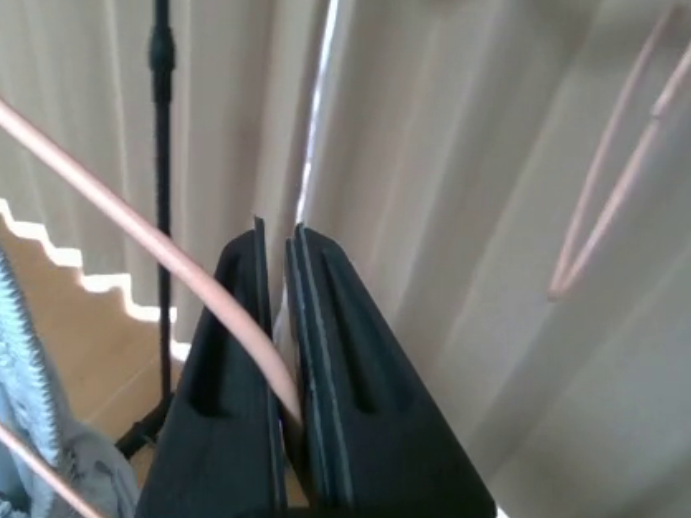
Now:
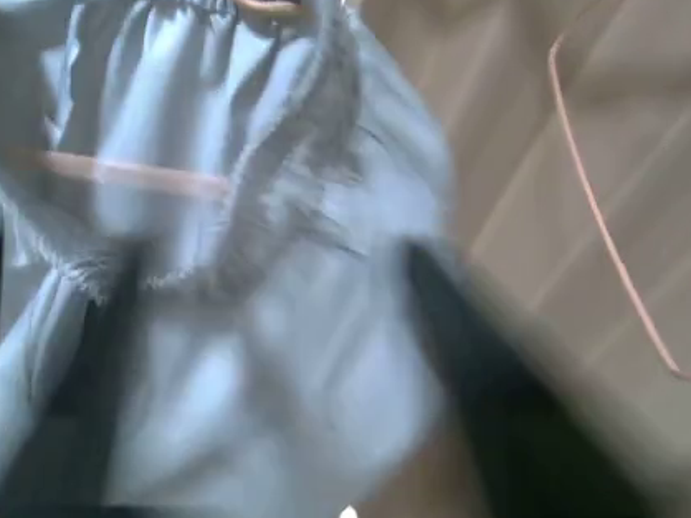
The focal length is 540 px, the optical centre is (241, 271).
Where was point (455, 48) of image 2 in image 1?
[461, 30]
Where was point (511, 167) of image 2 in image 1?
[535, 141]
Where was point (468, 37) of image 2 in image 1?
[473, 17]
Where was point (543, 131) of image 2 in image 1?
[563, 100]
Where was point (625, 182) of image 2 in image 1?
[658, 141]
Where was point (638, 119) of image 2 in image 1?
[664, 76]
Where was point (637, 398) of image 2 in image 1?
out of view
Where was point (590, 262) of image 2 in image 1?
[631, 224]
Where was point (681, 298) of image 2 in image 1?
out of view
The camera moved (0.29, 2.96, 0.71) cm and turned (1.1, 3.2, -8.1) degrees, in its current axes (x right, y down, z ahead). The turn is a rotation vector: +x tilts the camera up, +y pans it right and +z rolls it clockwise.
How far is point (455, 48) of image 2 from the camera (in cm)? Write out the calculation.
Match in image 1: (461, 30)
Lens distortion: small
Without the rotation = (461, 30) rotated by (-1.1, -3.2, 8.1) degrees = (455, 78)
Parallax in y = 78 - 48 = 30 px
Pixels from centre = 78 - 271 = -193 px
Depth = (focal length * move down - pixels from centre * move ahead) / parallax = (540 * 2.96 - (-193) * 0.71) / 30 = (1598.4 - (-137.03)) / 30 = 1735.43 / 30 = 57.8 cm
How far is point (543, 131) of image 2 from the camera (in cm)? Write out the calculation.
Match in image 1: (563, 100)
Lens distortion: small
Without the rotation = (563, 100) rotated by (-1.1, -3.2, 8.1) degrees = (541, 160)
Parallax in y = 160 - 131 = 29 px
Pixels from centre = 160 - 271 = -111 px
Depth = (focal length * move down - pixels from centre * move ahead) / parallax = (540 * 2.96 - (-111) * 0.71) / 29 = (1598.4 - (-78.81)) / 29 = 1677.21 / 29 = 57.8 cm
